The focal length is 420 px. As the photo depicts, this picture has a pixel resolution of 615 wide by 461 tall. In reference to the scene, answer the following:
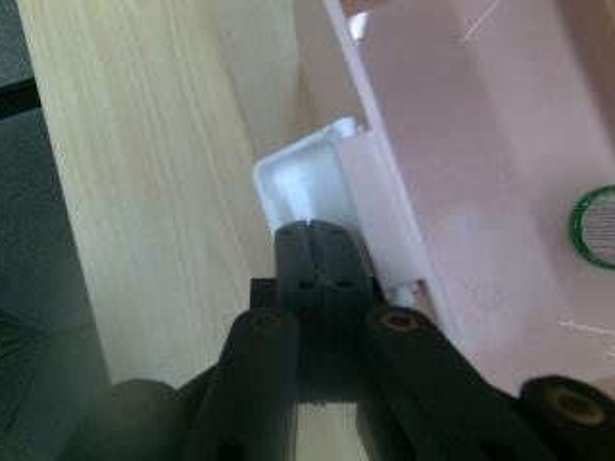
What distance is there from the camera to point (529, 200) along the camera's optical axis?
0.206 metres

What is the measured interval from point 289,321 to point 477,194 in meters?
0.161

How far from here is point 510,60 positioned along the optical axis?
20.7 cm

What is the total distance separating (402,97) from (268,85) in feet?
0.222

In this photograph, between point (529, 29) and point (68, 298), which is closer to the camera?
point (529, 29)

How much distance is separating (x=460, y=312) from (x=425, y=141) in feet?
0.276

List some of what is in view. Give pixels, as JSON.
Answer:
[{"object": "white latch", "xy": [308, 187]}]

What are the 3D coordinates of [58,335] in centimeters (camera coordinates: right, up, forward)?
(-20.6, -8.7, 32.8)

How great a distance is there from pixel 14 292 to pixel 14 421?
9.4 centimetres

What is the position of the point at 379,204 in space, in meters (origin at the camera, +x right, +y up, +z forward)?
(0.014, 0.005, 0.084)

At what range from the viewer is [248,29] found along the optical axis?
0.216m

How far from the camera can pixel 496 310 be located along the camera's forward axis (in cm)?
20.6

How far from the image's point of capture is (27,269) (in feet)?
0.969

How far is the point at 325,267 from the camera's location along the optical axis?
89 millimetres

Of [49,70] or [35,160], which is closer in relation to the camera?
[49,70]

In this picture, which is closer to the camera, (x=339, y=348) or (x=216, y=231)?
(x=339, y=348)

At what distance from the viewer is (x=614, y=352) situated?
0.674 ft

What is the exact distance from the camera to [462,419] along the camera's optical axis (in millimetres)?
54
